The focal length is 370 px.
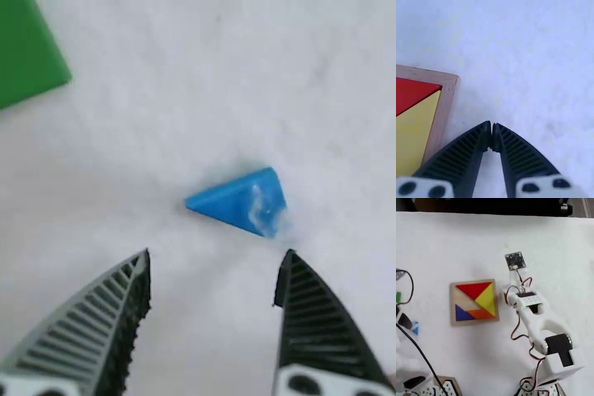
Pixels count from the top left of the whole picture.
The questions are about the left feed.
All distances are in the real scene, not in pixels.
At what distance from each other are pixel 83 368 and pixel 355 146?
0.378ft

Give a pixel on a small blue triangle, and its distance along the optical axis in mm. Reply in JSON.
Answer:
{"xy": [241, 201], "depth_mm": 136}

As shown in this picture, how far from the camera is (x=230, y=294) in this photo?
0.163 metres

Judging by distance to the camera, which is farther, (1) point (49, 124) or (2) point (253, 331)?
(2) point (253, 331)

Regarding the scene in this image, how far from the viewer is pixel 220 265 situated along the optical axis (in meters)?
0.156

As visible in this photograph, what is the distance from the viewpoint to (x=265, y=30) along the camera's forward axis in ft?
0.385

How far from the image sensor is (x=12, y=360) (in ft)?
0.253

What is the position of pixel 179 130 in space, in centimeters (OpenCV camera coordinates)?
(-0.6, -2.4, 12.9)

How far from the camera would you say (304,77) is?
0.412 feet

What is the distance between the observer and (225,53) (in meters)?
0.119

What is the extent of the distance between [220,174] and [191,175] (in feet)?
0.034

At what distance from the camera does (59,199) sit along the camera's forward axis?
13.6 cm

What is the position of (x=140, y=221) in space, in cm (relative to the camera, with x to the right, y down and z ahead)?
(-2.2, 0.9, 14.4)

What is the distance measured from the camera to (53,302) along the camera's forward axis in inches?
6.21

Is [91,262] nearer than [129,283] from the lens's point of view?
No

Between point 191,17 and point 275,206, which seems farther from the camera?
point 275,206

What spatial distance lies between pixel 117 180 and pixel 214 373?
0.111m
